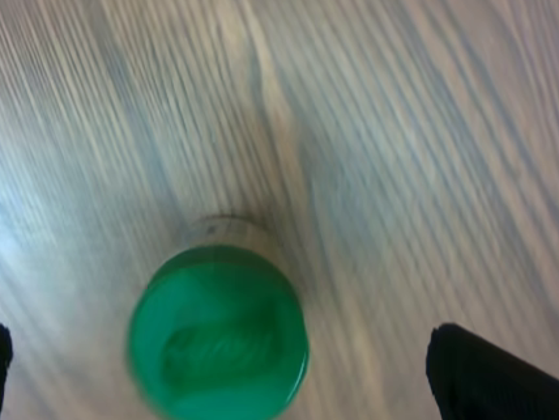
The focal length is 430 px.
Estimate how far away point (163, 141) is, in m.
0.227
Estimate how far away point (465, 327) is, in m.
0.230
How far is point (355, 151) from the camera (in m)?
0.223
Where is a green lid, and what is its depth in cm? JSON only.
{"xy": [218, 347], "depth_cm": 14.3}
